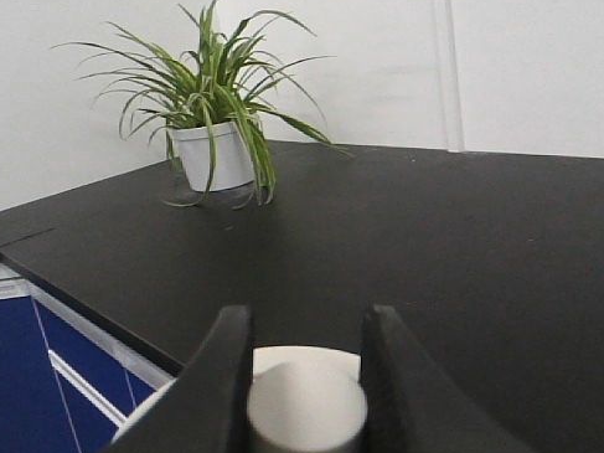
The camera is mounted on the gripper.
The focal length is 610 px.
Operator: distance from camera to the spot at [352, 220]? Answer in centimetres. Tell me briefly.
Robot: The spot at [352, 220] sits about 90.0 centimeters away.
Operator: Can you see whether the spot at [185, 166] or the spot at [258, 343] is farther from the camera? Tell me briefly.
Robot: I think the spot at [185, 166].
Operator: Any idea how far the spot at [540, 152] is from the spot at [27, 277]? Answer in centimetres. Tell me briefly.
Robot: That's roughly 87.5 centimeters.
